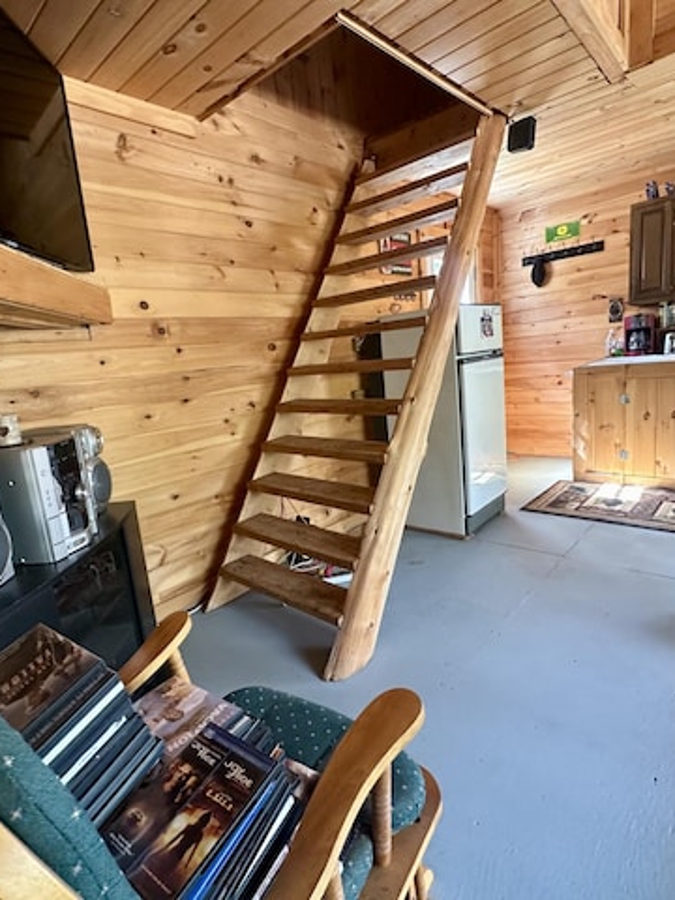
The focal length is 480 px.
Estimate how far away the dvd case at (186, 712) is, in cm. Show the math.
Opposite edges: (164, 752), (236, 707)
Actual size ≈ 17.5 cm
Size in the image = √((236 − 164)² + (752 − 707)²) = 85 px
Distance from the camera = focal length × actual size ÷ size in the image = 480 × 17.5 ÷ 85 = 98.8 cm
